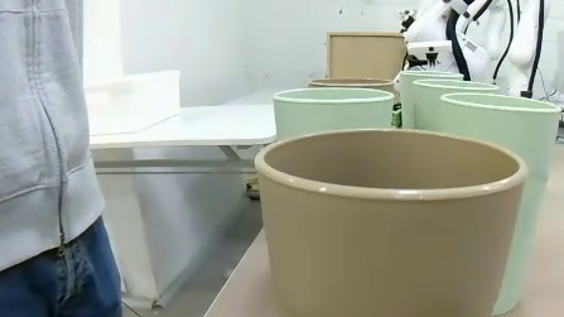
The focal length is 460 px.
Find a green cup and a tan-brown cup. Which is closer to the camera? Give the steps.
Green cup: pixel (304, 110), depth ≈ 28.9 cm
Tan-brown cup: pixel (389, 224), depth ≈ 11.0 cm
Compare the depths: 11.0 < 28.9
Answer: tan-brown cup
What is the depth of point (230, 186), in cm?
295.8
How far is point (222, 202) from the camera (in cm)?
284.5
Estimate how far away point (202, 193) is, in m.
2.554
